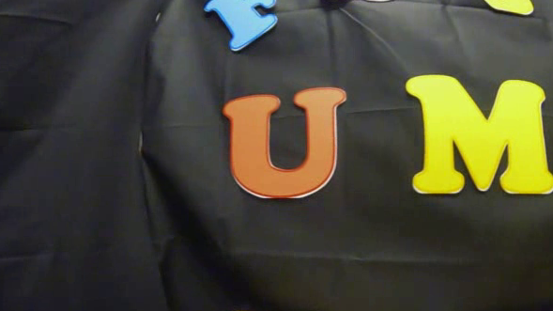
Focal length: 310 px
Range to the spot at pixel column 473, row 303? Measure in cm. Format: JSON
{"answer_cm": 49.5}
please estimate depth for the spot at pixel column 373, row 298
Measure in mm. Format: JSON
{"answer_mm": 579}
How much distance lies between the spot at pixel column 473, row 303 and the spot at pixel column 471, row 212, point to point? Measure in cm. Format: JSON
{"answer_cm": 24.4}
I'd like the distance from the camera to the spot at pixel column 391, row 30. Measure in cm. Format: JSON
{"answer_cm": 65.0}
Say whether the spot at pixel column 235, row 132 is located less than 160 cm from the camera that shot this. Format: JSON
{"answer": true}
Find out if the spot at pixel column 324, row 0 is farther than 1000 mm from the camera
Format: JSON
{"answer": false}
